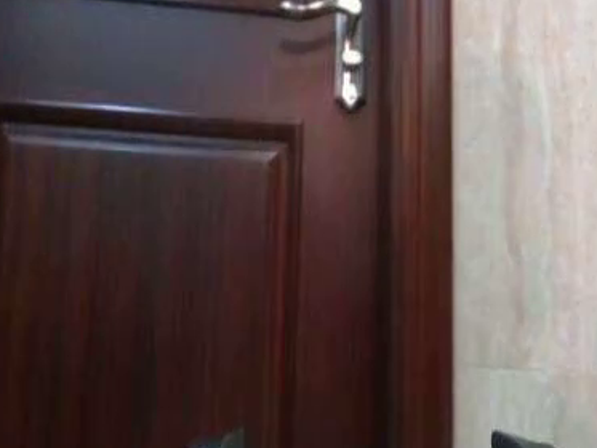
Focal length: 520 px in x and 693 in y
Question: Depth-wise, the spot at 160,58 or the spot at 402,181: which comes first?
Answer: the spot at 402,181

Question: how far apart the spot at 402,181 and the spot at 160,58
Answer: roughly 366 mm

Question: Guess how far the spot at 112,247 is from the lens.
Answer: Depth: 722 mm.

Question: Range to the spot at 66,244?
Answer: Maybe 720 mm.

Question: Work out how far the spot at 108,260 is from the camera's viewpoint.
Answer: Maybe 719 mm.

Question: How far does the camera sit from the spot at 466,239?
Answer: Around 633 mm.

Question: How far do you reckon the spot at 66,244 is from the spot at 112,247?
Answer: The distance is about 60 mm.

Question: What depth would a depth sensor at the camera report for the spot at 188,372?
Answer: 701 mm from the camera.

